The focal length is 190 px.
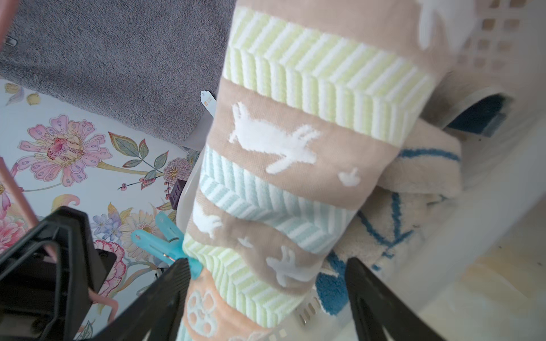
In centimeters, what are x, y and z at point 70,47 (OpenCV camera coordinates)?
(-34.6, -19.0, 33.4)

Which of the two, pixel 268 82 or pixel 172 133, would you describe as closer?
pixel 268 82

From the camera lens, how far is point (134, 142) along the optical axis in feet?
1.757

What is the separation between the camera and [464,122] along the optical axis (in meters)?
0.145

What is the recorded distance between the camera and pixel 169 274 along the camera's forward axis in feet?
0.265

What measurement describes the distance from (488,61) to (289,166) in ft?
0.557

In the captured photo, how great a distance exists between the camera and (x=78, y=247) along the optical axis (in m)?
0.114

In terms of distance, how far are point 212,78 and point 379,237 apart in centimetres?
39.5

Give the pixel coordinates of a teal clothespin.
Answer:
(164, 244)

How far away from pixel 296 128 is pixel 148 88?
0.441 m

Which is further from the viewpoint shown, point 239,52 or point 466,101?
point 466,101

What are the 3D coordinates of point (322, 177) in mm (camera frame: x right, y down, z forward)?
(22, 5, 77)

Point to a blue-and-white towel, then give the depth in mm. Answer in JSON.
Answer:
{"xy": [384, 236], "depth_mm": 111}

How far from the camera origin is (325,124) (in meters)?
0.073

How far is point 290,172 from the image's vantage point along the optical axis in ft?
0.264

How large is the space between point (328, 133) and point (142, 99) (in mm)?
457

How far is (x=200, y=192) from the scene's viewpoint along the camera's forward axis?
9.8cm

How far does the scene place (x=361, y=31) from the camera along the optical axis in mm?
61

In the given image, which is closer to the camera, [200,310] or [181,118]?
[200,310]

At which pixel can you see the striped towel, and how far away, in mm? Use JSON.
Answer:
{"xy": [295, 148], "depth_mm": 79}
